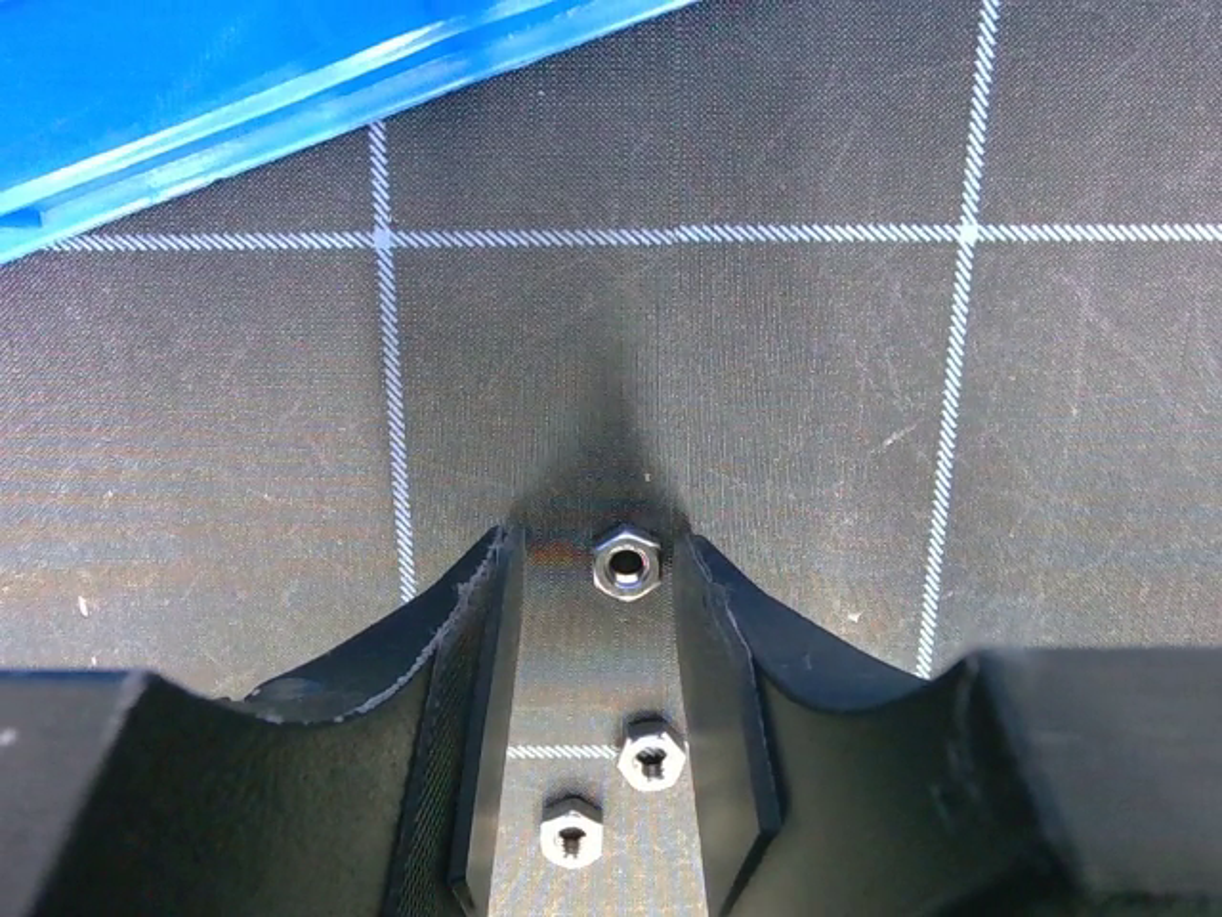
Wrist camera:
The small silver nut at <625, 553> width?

roughly 1.3 cm

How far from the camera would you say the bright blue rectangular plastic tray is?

About 12.9 cm.

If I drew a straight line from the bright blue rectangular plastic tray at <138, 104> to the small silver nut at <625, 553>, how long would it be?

My estimate is 12.0 cm.

